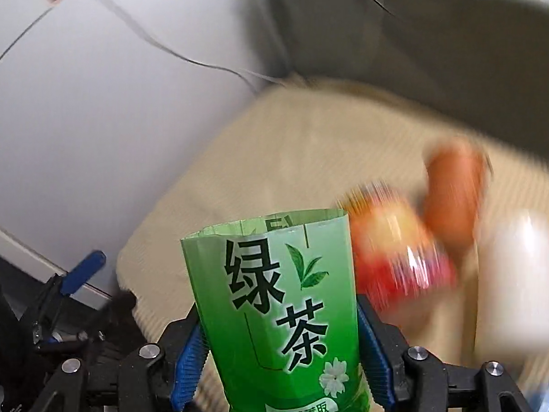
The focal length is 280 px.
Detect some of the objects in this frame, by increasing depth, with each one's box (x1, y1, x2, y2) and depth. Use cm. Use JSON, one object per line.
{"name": "red snack package", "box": [340, 182, 456, 313], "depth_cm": 15.6}
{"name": "orange cylinder", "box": [423, 141, 489, 264], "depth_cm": 19.5}

